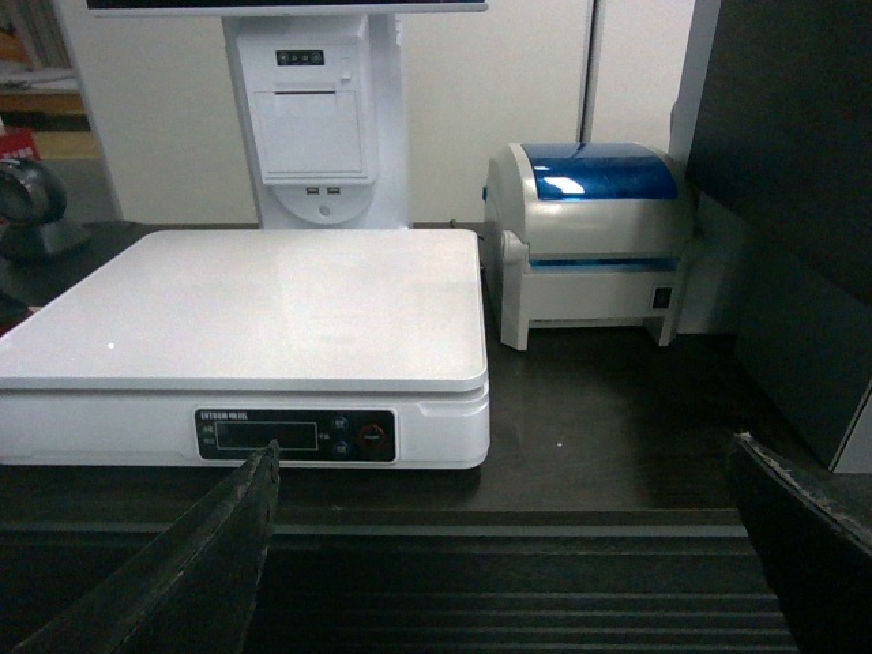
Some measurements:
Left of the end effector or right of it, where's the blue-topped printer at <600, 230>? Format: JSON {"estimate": "right"}
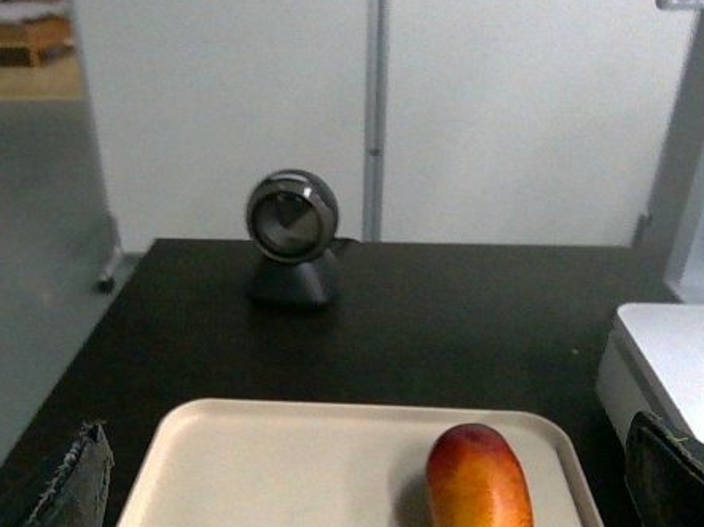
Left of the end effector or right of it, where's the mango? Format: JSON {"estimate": "right"}
